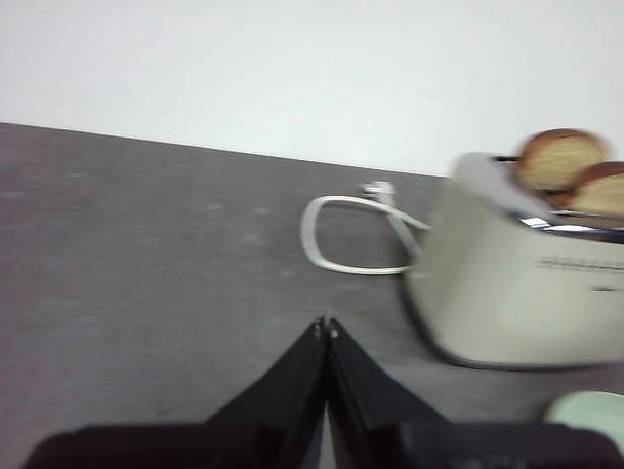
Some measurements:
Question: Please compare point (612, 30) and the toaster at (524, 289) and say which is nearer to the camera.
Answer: toaster at (524, 289)

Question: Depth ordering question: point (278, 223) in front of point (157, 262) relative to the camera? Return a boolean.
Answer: False

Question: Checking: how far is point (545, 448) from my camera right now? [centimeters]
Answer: 5.2

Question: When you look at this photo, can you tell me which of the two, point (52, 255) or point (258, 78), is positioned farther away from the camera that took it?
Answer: point (258, 78)

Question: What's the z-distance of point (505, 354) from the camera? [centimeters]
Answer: 45.2

